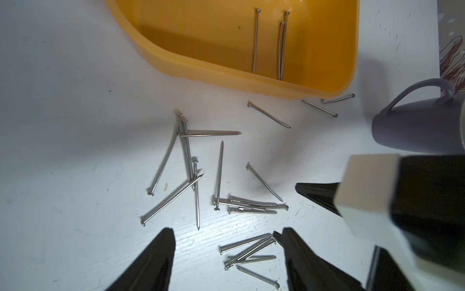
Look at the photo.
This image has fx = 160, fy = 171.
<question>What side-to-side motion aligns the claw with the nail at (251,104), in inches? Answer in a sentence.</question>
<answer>Measured sideways from the fingers, the position of the nail at (251,104) is 1.0 inches right.</answer>
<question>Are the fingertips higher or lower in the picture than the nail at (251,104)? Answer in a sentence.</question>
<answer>In the picture, the fingertips appear lower than the nail at (251,104).</answer>
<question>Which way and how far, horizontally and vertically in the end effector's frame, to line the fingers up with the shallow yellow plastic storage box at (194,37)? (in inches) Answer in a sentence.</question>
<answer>The in-plane displacement from the gripper axis to the shallow yellow plastic storage box at (194,37) amounts to 1.5 inches left and 4.1 inches up.</answer>
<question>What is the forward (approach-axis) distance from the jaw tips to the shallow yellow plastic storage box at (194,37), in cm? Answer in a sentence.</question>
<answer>Measured along the approach axis, the fingertips are short of the shallow yellow plastic storage box at (194,37) by 14.5 centimeters.</answer>
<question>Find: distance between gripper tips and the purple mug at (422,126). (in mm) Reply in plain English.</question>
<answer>Straight-line range from the fingertips to the purple mug at (422,126): 320 millimeters.</answer>
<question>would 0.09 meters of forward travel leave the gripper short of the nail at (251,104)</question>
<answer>Yes</answer>
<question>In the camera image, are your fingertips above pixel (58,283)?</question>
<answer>Yes.</answer>
